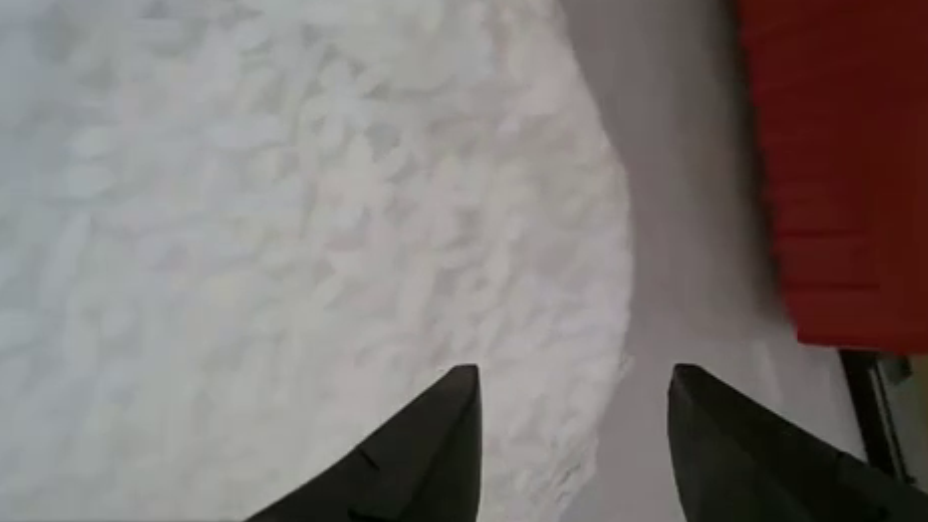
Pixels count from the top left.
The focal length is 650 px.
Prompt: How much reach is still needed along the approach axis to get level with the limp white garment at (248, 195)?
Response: 15.1 cm

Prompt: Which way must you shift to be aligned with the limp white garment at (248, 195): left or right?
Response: left

